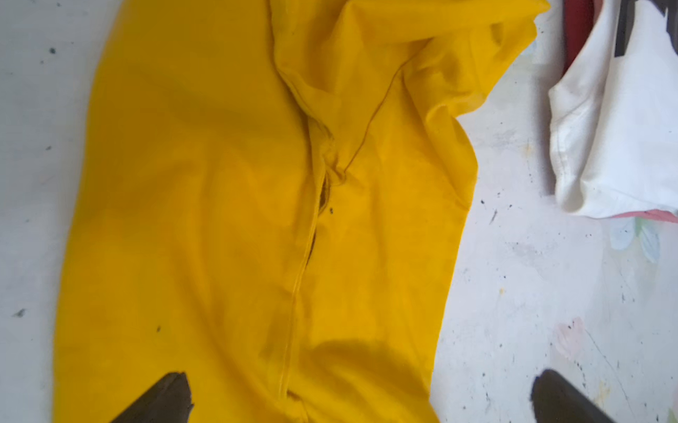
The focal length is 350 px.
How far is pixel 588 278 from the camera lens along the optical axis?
11.29 inches

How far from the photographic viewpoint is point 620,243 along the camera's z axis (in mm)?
305

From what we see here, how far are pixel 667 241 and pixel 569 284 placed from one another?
16.0 centimetres

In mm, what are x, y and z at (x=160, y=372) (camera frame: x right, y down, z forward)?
(-79, 67, 167)

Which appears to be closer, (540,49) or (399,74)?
(399,74)

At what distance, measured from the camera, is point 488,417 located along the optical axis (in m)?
0.243

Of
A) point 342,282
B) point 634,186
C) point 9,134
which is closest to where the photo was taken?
point 9,134

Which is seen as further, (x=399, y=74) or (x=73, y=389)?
(x=399, y=74)

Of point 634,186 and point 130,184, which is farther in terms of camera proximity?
point 634,186

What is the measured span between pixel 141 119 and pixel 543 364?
30.3 cm

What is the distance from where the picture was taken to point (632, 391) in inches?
12.26

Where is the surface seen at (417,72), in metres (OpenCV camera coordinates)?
(0.047, -0.078, 0.204)

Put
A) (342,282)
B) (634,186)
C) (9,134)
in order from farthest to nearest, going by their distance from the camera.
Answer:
(634,186), (342,282), (9,134)

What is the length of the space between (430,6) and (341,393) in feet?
0.638

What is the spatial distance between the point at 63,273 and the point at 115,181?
1.57 inches

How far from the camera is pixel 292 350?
0.625 feet

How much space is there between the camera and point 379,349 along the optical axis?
0.209m

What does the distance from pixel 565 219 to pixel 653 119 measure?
0.092m

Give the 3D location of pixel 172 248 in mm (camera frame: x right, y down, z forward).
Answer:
(-75, 15, 168)

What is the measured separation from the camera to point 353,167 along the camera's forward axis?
0.198 metres

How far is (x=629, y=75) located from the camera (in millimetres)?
231

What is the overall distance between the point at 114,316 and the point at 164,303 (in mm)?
19

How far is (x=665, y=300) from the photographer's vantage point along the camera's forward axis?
33.5 cm
